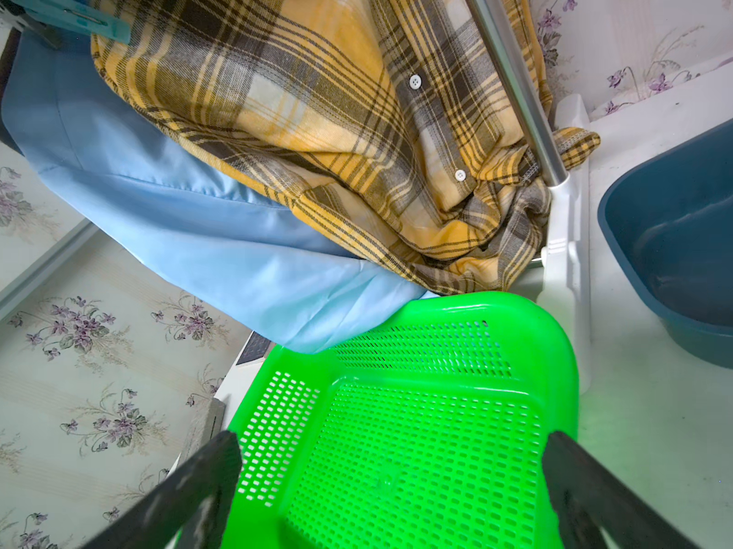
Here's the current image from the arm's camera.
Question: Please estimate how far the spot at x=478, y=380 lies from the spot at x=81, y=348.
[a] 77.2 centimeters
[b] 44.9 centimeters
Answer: a

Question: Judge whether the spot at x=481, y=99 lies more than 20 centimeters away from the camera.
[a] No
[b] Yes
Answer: b

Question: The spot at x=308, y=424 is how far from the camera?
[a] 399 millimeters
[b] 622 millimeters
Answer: a

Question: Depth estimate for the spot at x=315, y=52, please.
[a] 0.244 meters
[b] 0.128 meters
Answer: a

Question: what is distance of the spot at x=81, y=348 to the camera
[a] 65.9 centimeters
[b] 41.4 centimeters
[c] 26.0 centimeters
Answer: a

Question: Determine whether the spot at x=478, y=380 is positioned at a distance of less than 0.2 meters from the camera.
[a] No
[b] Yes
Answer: a

